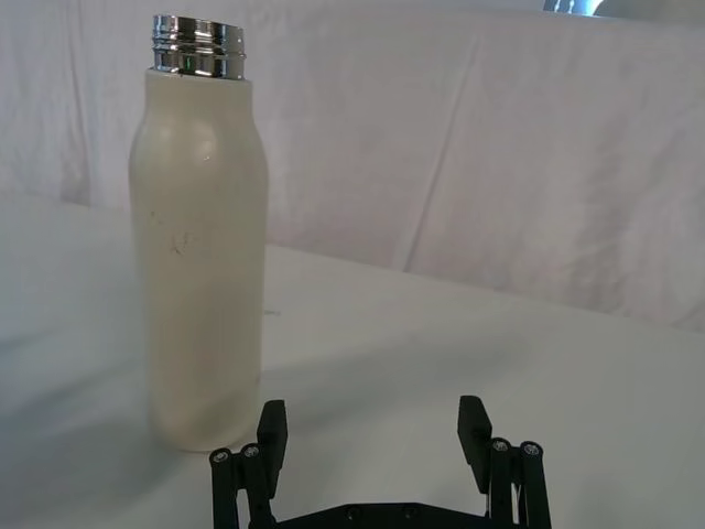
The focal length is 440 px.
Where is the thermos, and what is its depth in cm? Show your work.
Pixel: (197, 252)
Edge pixels: (134, 232), (264, 232)
Span in pixels = 264 - 134 = 130 px
Actual span ~ 6.0 cm
Depth = focal length * actual span / span in pixels = 440 * 6.0 / 130 = 20.3 cm
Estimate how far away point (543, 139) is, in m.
0.500
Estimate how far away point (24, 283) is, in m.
0.409
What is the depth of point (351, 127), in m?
0.545
